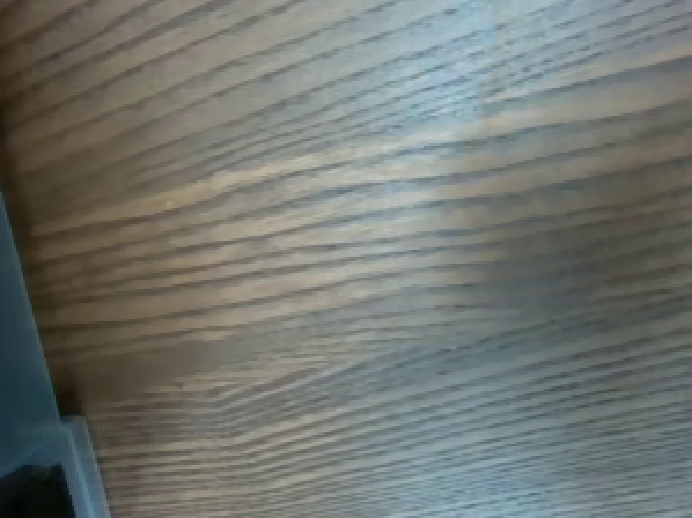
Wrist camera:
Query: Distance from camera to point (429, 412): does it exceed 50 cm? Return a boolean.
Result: false
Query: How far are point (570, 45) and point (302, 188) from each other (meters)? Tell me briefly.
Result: A straight line from point (570, 45) to point (302, 188) would be 0.095 m long.
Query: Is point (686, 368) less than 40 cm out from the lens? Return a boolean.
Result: true
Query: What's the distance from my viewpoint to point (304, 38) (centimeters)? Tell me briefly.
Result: The camera sees point (304, 38) at a depth of 23.5 cm.
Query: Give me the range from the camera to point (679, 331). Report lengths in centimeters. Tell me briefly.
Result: The z-distance from the camera to point (679, 331) is 22.7 cm.
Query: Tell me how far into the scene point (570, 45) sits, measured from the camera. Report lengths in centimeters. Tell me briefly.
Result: The camera is separated from point (570, 45) by 21.4 cm.
